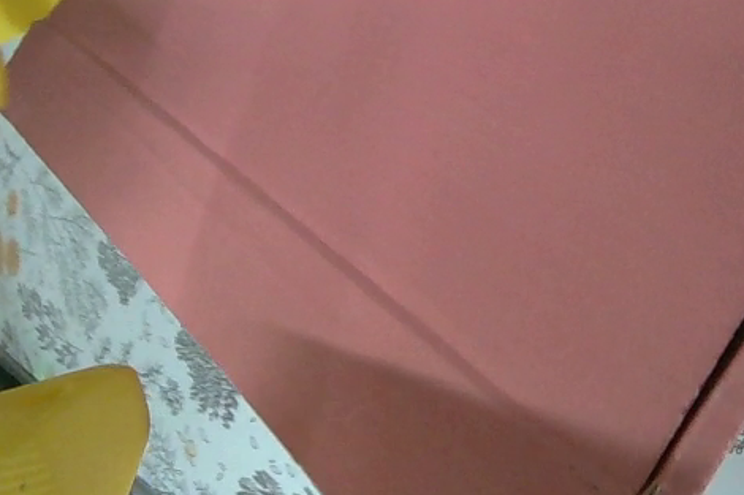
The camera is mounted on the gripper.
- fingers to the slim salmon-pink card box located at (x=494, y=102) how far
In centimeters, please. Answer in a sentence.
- The gap is 5 cm.
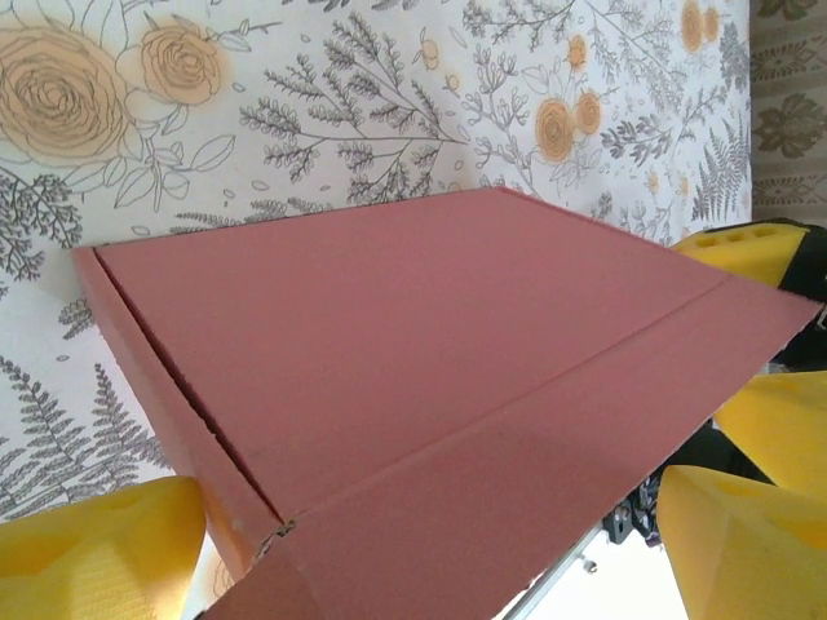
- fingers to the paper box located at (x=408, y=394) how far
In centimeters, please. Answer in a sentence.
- The gap is 2 cm.
